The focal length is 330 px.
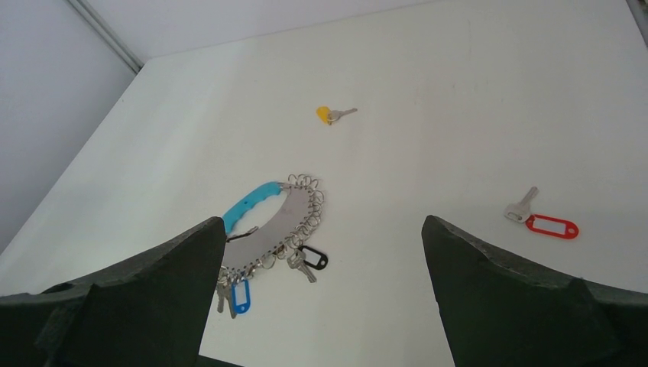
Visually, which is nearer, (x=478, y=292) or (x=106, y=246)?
(x=478, y=292)

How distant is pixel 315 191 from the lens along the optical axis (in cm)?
48.3

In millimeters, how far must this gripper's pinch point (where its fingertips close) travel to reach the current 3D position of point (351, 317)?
259

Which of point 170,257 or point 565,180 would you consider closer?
point 170,257

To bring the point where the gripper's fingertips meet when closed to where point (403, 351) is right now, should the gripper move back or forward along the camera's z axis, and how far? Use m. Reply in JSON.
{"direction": "forward", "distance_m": 0.185}

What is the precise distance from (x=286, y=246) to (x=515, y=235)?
10.96 inches

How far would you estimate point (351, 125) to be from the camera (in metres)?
0.535

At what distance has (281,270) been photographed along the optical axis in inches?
16.95

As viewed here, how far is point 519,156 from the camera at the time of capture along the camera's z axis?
40.9 cm

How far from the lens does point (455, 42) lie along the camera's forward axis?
0.563 meters

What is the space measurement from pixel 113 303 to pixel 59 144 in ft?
3.141

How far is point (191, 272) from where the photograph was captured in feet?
0.360

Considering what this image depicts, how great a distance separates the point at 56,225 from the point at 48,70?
0.399 metres

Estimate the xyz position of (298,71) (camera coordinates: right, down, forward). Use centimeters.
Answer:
(-5.8, -22.9, 66.8)

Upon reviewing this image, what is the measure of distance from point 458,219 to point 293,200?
22.7 centimetres

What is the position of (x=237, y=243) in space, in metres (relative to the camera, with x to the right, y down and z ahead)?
(-0.130, 0.086, 0.475)

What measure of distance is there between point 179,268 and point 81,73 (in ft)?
3.281

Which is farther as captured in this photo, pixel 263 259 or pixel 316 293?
pixel 263 259

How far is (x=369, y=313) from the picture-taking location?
0.365m

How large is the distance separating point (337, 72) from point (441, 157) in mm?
284

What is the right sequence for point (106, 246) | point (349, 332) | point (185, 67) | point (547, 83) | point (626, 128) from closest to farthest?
point (349, 332) → point (626, 128) → point (547, 83) → point (106, 246) → point (185, 67)

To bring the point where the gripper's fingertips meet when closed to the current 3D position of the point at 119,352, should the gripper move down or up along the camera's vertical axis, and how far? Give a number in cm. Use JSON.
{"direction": "down", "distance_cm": 2.0}

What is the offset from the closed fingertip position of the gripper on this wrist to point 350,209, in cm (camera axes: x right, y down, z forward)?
(3.4, 1.8, 29.8)

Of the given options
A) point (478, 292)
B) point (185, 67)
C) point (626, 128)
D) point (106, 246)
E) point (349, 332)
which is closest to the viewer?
point (478, 292)

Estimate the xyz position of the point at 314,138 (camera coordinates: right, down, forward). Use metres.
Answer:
(-0.021, -0.075, 0.546)

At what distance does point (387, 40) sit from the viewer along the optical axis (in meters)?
0.626

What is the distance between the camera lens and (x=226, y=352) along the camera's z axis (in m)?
0.393
